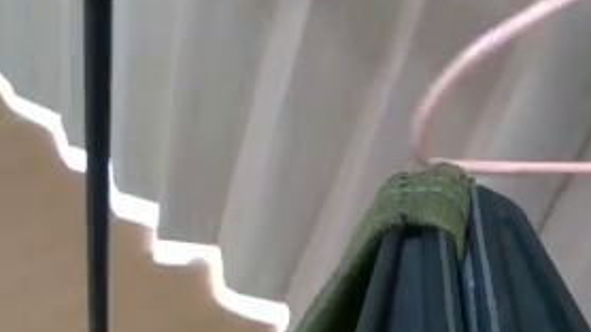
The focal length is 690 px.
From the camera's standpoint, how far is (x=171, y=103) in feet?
4.000

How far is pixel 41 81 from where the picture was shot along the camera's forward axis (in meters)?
1.554

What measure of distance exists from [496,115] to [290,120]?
0.381 m

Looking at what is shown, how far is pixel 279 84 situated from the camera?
1.037m

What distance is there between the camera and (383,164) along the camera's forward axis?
37.28 inches

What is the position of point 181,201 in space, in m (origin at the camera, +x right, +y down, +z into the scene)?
(-0.203, 0.068, 1.330)

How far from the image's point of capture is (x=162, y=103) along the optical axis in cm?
125.3

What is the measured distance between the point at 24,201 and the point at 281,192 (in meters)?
0.613

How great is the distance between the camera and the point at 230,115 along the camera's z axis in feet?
3.813

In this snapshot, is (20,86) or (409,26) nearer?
(409,26)

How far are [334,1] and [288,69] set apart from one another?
133 millimetres

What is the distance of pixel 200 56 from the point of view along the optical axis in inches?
45.22

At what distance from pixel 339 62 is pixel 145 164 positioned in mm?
542

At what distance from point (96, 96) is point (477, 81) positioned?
0.413 metres

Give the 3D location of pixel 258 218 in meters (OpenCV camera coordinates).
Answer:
(-0.057, 0.089, 1.186)

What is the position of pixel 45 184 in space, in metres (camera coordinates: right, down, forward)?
(-0.505, 0.042, 1.521)

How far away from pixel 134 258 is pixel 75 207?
18.6cm

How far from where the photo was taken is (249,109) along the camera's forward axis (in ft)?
3.614

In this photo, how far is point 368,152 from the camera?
3.098 ft
